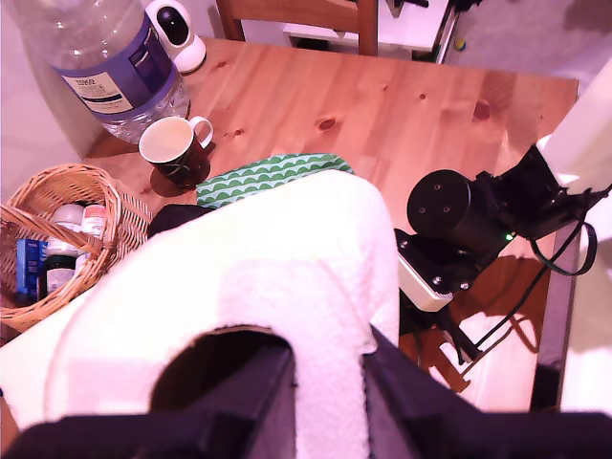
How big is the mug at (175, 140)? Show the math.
True size ≈ 9.7 cm
Edges: (175, 117), (175, 184)
Size in pixels = 184 − 117 = 67 px
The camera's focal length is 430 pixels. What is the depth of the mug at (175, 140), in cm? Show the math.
Depth = focal length × true size ÷ size in pixels = 430 × 9.7 ÷ 67 = 62.3 cm
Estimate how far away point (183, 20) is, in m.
0.723
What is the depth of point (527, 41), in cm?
161.6
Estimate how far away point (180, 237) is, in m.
0.108
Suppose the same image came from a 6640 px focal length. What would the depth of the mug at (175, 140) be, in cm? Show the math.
Depth = focal length × true size ÷ size in pixels = 6640 × 9.7 ÷ 67 = 961.3 cm
